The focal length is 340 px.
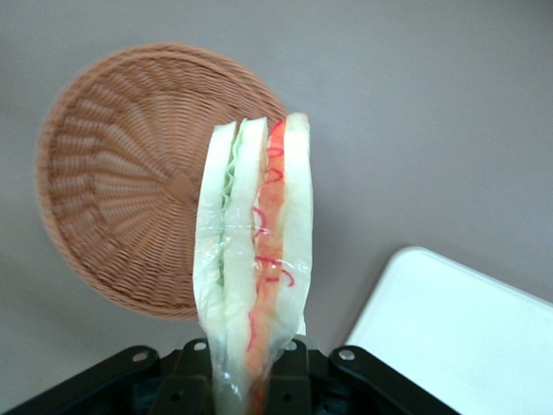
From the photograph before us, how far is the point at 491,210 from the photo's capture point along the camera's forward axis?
0.404 m

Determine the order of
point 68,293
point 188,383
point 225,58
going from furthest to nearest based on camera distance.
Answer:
point 68,293 → point 225,58 → point 188,383

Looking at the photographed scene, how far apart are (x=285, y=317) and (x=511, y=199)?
40.7 centimetres

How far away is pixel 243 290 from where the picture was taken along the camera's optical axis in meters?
0.112

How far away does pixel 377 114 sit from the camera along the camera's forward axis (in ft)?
1.266

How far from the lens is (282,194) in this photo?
12.5cm

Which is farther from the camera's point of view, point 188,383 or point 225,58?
point 225,58

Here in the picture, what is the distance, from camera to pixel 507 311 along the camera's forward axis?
0.427 metres

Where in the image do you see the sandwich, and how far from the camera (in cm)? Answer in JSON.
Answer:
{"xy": [254, 259], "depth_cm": 11.6}

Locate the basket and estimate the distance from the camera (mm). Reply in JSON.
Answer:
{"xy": [122, 182], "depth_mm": 396}

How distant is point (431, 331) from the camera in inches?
17.13

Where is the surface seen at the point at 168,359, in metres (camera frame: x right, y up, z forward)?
(-0.039, -0.051, 0.117)

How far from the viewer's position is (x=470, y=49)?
1.213ft

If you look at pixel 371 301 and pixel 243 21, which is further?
pixel 371 301

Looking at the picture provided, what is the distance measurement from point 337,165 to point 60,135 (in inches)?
12.06

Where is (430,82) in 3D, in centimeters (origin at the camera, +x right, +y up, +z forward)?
(17.2, 14.7, 37.8)

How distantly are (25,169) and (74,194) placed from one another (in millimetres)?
85

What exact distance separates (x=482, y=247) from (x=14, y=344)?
629 mm

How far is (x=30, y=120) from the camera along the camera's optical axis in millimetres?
396
